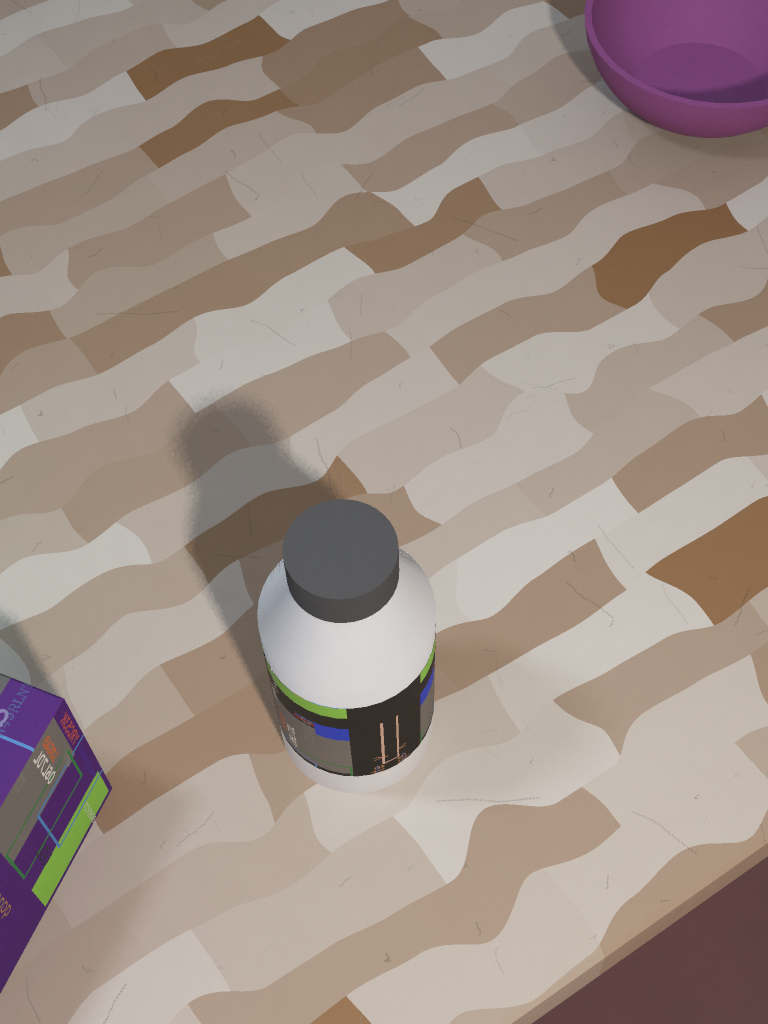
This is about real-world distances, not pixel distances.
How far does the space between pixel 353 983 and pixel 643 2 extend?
0.436 metres

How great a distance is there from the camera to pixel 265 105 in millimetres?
599

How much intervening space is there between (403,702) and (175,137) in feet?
1.034

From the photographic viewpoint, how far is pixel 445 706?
1.458ft

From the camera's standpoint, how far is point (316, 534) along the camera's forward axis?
0.351 meters

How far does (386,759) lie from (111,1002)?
0.351ft

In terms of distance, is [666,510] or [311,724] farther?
[666,510]

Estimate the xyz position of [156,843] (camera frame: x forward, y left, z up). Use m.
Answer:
(0.422, 0.071, -0.104)

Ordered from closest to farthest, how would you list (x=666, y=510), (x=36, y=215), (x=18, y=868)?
(x=18, y=868)
(x=666, y=510)
(x=36, y=215)

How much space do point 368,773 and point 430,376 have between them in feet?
0.552

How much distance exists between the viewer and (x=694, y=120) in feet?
1.788

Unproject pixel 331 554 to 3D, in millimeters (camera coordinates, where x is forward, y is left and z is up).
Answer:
(347, 13, -11)

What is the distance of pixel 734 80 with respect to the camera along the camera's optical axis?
0.595 m

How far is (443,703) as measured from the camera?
445 mm

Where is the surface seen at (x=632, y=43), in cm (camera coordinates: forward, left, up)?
(60.1, -11.0, 20.8)

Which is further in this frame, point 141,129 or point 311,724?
point 141,129

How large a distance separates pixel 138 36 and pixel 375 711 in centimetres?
38.7

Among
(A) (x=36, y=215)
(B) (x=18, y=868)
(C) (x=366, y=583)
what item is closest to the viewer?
(C) (x=366, y=583)

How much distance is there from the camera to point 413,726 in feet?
1.325

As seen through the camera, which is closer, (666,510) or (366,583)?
(366,583)

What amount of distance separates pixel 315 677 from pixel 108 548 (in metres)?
0.144

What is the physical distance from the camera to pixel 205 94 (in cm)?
60.4

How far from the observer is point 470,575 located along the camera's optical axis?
1.543 feet
